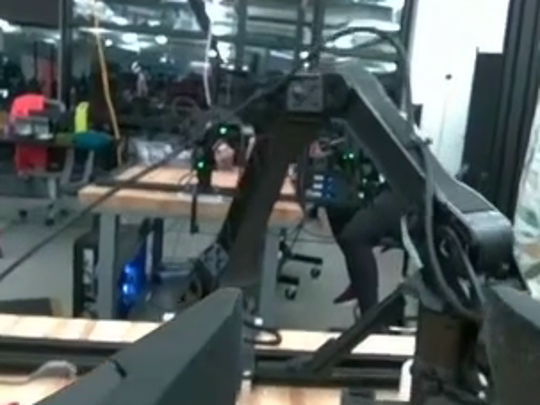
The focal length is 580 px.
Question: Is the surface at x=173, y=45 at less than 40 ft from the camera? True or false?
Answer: true

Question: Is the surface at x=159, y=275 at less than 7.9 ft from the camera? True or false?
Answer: false

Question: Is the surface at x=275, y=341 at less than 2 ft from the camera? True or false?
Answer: false

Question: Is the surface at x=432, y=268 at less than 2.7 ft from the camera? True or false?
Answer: true

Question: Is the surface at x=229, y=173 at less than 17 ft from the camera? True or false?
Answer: true

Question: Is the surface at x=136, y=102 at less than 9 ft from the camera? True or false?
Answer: false

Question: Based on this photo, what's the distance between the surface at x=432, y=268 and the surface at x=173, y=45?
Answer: roughly 15.0 ft

